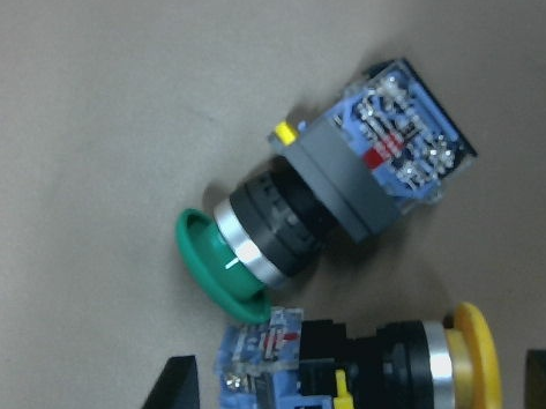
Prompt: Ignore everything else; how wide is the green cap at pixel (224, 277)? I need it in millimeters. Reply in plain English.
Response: Roughly 13 mm.

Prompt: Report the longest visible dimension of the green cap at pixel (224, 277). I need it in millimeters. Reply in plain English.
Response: I'd put the green cap at pixel (224, 277) at 37 mm.

